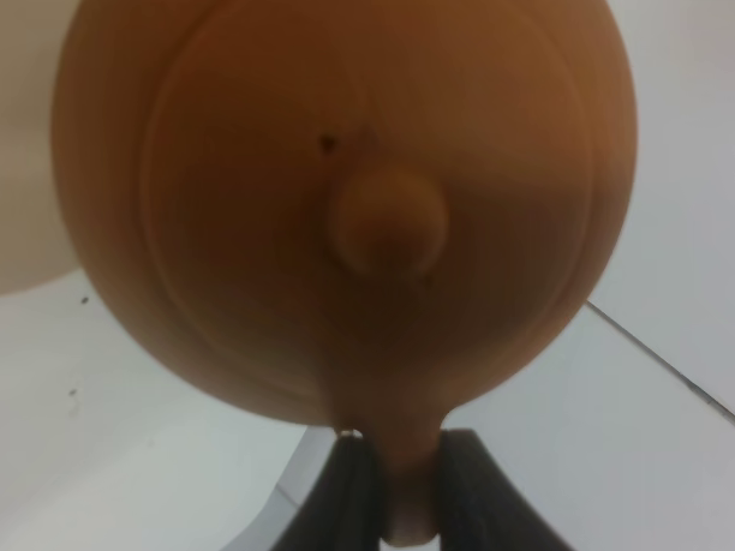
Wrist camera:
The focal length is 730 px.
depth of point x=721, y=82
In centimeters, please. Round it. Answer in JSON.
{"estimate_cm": 40}

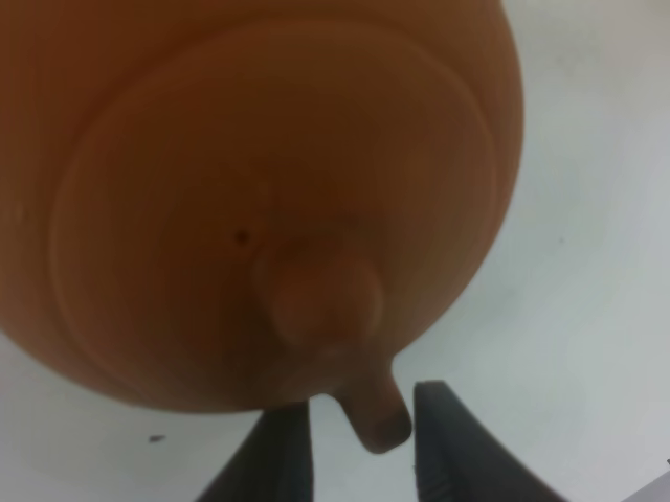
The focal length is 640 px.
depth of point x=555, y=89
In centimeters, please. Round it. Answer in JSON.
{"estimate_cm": 18}

